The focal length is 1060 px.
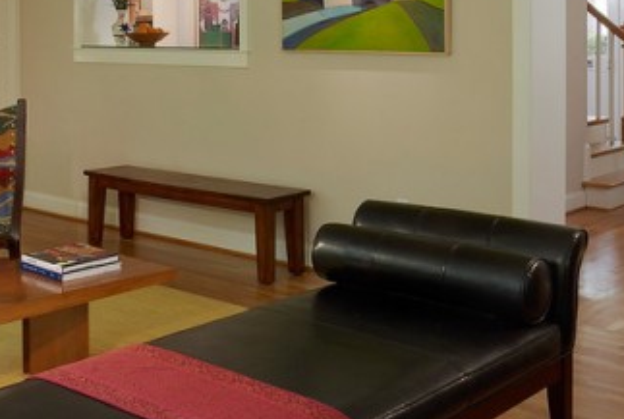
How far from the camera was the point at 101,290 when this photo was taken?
12.7 feet

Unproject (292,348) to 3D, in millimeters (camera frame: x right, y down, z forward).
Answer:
(-54, 370, 2829)

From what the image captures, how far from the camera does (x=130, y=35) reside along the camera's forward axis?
7.01 metres

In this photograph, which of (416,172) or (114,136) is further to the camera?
(114,136)

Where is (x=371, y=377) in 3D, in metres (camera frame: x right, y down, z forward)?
(0.14, 0.41, 2.63)

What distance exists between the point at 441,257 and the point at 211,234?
3.55 meters

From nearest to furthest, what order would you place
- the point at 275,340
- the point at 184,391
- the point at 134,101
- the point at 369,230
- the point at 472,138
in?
the point at 184,391
the point at 275,340
the point at 369,230
the point at 472,138
the point at 134,101

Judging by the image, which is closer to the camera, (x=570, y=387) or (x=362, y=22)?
(x=570, y=387)

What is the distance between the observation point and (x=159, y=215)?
693 centimetres

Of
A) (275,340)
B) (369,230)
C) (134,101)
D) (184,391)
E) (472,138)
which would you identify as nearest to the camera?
(184,391)

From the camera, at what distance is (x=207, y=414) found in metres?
2.31

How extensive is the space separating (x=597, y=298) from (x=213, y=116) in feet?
8.08

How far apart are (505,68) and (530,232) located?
2.06m

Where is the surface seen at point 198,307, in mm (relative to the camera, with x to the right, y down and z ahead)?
(-557, 480, 5130)

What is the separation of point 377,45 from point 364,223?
7.26 ft

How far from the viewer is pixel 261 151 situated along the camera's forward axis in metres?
6.28

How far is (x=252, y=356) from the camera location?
2751mm

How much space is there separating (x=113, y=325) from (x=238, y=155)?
1.91 metres

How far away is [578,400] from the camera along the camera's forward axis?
158 inches

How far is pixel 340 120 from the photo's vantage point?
5889mm

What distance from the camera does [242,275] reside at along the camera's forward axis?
19.3 feet

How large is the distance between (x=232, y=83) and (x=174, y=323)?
1999 mm

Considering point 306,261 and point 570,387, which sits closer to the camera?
point 570,387
